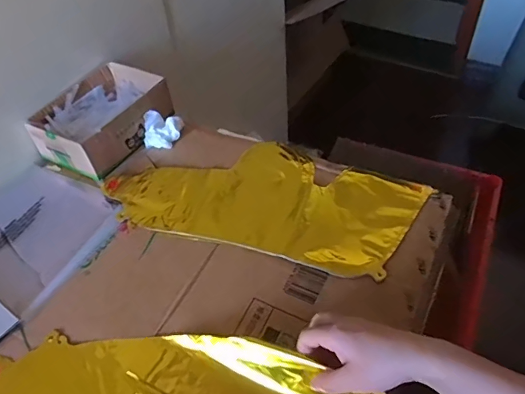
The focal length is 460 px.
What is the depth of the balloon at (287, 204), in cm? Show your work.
Opposite edges: (107, 180), (397, 247)
True span ≈ 40.4 cm
Apparent span = √((397 − 107)² + (247 − 180)²) = 298 px
Depth = focal length × true span ÷ apparent span = 460 × 40.4 ÷ 298 = 62.4 cm
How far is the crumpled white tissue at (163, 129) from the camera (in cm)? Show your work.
Opposite edges: (143, 125), (184, 125)
True span ≈ 6.2 cm
Apparent span = 184 − 143 = 41 px
Depth = focal length × true span ÷ apparent span = 460 × 6.2 ÷ 41 = 69.6 cm
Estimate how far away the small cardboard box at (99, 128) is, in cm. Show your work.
Opposite edges: (48, 160), (162, 76)
True span ≈ 21.8 cm
Apparent span = √((162 − 48)² + (160 − 76)²) = 142 px
Depth = focal length × true span ÷ apparent span = 460 × 21.8 ÷ 142 = 70.6 cm
